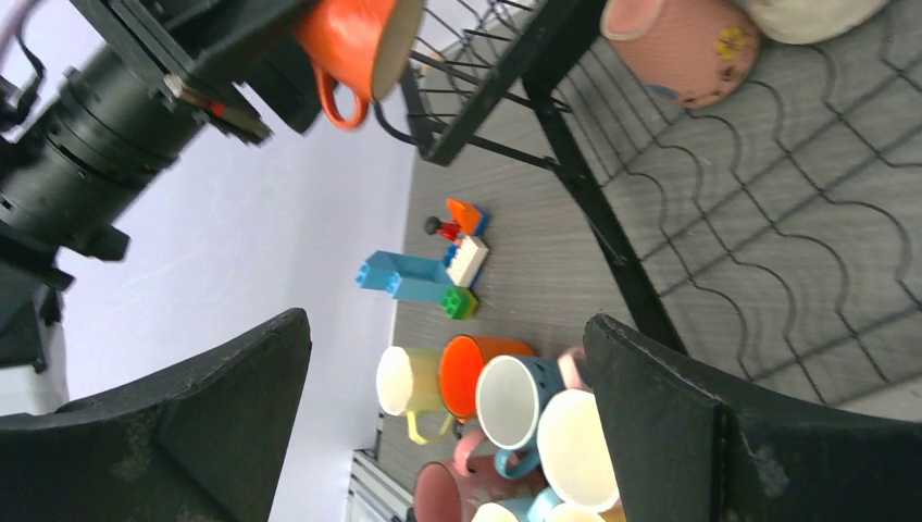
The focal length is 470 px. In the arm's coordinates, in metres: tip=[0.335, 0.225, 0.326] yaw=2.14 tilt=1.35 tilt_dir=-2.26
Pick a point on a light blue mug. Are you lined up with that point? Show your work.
Light blue mug: pixel (520, 381)
Going straight down, the gripper lands at: (798, 372)
Offset right in the picture: about -0.202 m
Offset up in the picture: about 0.006 m
Picture right, in the arm's axes = (cos(yaw), sin(yaw)) = (cos(2.14), sin(2.14)) = (-0.539, 0.842)
Picture up, in the arm's axes = (-sin(yaw), cos(yaw)) = (-0.842, -0.539)
Move = offset right * picture right + offset up * picture up = -0.202 * (-0.539, 0.842) + 0.006 * (-0.842, -0.539) = (0.104, -0.173) m
Goal = tip + move = (0.335, 0.225) + (0.104, -0.173) = (0.439, 0.052) m
Distance to move = sqrt(0.104^2 + (-0.173)^2) = 0.202 m
Lined up (within 0.02 m)? 0.202 >= 0.02, so no
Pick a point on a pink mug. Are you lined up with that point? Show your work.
Pink mug: pixel (683, 40)
Going straight down, the gripper lands at: (798, 372)
Offset right in the picture: about 0.005 m (measured in the arm's xy plane; from this camera angle, the point appears left of the landing spot)
Offset up in the picture: about 0.226 m
Picture right, in the arm's axes = (cos(yaw), sin(yaw)) = (cos(2.14), sin(2.14)) = (-0.539, 0.842)
Picture up, in the arm's axes = (-sin(yaw), cos(yaw)) = (-0.842, -0.539)
Move = offset right * picture right + offset up * picture up = 0.005 * (-0.539, 0.842) + 0.226 * (-0.842, -0.539) = (-0.193, -0.118) m
Goal = tip + move = (0.335, 0.225) + (-0.193, -0.118) = (0.142, 0.107) m
Distance to move = sqrt((-0.193)^2 + (-0.118)^2) = 0.226 m
Lined up (within 0.02 m)? 0.226 >= 0.02, so no
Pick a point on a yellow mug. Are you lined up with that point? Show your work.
Yellow mug: pixel (408, 364)
Going straight down, the gripper lands at: (798, 372)
Offset right in the picture: about -0.361 m
Offset up in the picture: about 0.034 m
Picture right, in the arm's axes = (cos(yaw), sin(yaw)) = (cos(2.14), sin(2.14)) = (-0.539, 0.842)
Picture up, in the arm's axes = (-sin(yaw), cos(yaw)) = (-0.842, -0.539)
Move = offset right * picture right + offset up * picture up = -0.361 * (-0.539, 0.842) + 0.034 * (-0.842, -0.539) = (0.166, -0.322) m
Goal = tip + move = (0.335, 0.225) + (0.166, -0.322) = (0.501, -0.097) m
Distance to move = sqrt(0.166^2 + (-0.322)^2) = 0.362 m
Lined up (within 0.02 m)? 0.362 >= 0.02, so no
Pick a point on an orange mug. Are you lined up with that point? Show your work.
Orange mug: pixel (469, 352)
Going straight down, the gripper lands at: (798, 372)
Offset right in the picture: about -0.291 m
Offset up in the picture: about 0.043 m
Picture right, in the arm's axes = (cos(yaw), sin(yaw)) = (cos(2.14), sin(2.14)) = (-0.539, 0.842)
Picture up, in the arm's axes = (-sin(yaw), cos(yaw)) = (-0.842, -0.539)
Move = offset right * picture right + offset up * picture up = -0.291 * (-0.539, 0.842) + 0.043 * (-0.842, -0.539) = (0.121, -0.268) m
Goal = tip + move = (0.335, 0.225) + (0.121, -0.268) = (0.456, -0.043) m
Distance to move = sqrt(0.121^2 + (-0.268)^2) = 0.294 m
Lined up (within 0.02 m)? 0.294 >= 0.02, so no
